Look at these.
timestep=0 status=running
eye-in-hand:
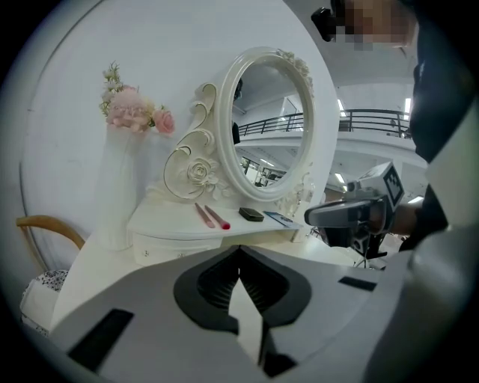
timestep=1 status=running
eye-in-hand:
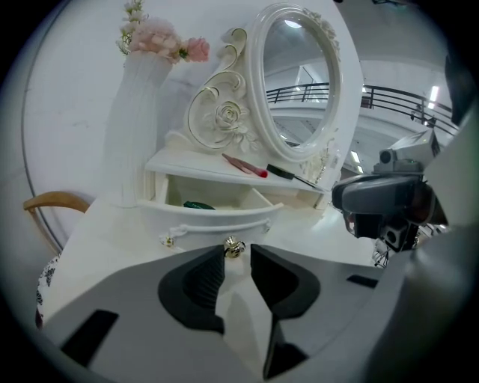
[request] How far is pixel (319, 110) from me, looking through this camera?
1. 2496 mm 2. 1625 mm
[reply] 1. 2496 mm
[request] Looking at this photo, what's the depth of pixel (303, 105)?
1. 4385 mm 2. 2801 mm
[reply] 2. 2801 mm
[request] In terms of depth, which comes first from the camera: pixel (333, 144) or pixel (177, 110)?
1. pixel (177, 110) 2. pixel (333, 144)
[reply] 1. pixel (177, 110)
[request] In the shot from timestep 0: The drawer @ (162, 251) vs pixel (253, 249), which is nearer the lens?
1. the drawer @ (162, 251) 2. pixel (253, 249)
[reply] 2. pixel (253, 249)
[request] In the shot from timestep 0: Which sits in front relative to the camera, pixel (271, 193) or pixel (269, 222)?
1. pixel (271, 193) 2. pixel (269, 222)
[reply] 2. pixel (269, 222)
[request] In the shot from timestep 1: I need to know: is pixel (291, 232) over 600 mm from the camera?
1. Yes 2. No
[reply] 2. No
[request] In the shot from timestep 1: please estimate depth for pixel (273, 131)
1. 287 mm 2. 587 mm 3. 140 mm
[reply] 1. 287 mm
